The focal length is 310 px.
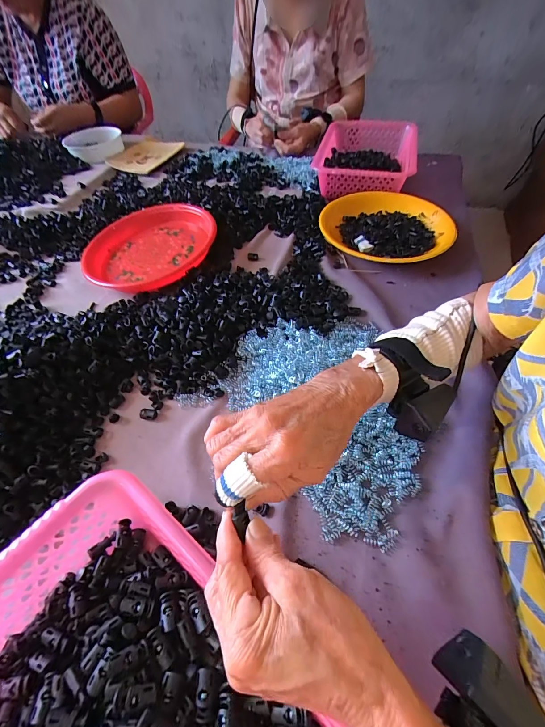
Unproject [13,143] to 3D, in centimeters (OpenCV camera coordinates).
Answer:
(-70.4, -59.8, 84.3)

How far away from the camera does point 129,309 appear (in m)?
0.514

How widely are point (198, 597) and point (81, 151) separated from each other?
113.2cm

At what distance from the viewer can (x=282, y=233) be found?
649 millimetres

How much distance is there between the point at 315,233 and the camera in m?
0.611

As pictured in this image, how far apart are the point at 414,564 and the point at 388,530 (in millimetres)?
34

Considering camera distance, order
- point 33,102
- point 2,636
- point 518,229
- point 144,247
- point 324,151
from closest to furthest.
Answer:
point 2,636, point 144,247, point 324,151, point 33,102, point 518,229

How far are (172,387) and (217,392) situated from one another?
6.3 centimetres

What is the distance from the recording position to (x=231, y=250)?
0.624 m

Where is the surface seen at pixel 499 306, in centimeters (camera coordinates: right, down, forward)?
(20.3, -5.1, 27.7)

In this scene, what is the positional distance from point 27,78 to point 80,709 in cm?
156.8

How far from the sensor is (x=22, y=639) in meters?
0.260

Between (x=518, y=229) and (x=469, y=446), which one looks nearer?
(x=469, y=446)

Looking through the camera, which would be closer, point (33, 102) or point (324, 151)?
point (324, 151)

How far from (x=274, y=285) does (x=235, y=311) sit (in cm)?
8.8

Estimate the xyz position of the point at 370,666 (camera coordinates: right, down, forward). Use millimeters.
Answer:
(48, 149, 152)

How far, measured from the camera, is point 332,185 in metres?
0.692

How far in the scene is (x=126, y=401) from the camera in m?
0.423

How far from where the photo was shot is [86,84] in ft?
3.338

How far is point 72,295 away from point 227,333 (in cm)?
33.3

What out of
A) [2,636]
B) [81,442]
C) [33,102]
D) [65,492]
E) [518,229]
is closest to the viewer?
[2,636]

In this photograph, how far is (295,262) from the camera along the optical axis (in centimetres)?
57.5

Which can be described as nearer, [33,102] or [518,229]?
[33,102]
